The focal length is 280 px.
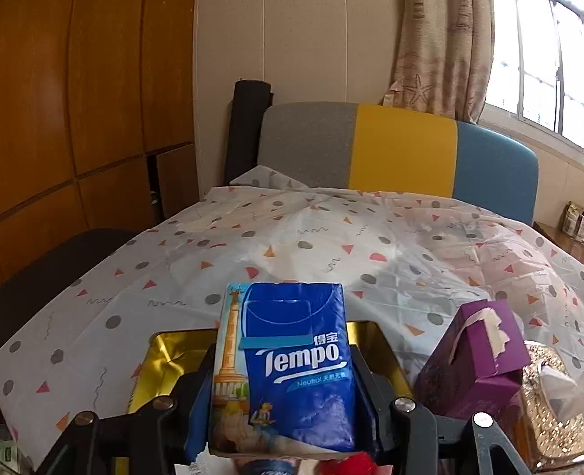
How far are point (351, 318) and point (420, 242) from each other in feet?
1.419

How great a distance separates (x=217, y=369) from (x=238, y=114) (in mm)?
1225

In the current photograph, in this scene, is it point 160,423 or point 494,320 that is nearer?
point 160,423

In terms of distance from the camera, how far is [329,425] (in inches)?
2.76

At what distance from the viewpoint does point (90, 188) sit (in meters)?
0.826

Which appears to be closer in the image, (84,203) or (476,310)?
(476,310)

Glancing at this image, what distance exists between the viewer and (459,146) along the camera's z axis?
82.5 centimetres

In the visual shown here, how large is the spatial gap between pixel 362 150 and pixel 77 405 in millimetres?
1031

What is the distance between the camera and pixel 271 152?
1065 mm

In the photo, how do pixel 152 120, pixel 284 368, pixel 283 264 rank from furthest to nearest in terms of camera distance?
1. pixel 152 120
2. pixel 283 264
3. pixel 284 368

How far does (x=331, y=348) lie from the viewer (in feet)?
0.292

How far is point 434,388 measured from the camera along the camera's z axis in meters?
0.234

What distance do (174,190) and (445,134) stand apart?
1233 millimetres

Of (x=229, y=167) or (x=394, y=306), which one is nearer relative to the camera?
(x=394, y=306)

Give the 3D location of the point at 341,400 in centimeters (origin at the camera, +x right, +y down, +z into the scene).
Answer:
(1.6, 5.1, 7.6)

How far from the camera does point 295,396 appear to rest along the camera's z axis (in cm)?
7.7

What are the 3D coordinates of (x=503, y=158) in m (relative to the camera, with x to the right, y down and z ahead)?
(0.779, -0.324, 0.773)

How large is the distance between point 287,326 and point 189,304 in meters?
0.371

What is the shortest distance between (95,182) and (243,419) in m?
1.101

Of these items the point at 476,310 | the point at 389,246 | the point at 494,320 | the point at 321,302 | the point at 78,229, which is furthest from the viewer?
the point at 78,229

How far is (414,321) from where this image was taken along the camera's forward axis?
1.289ft

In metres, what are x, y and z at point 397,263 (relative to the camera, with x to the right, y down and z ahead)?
(0.221, 0.050, 0.549)

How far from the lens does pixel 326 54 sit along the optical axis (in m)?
1.055
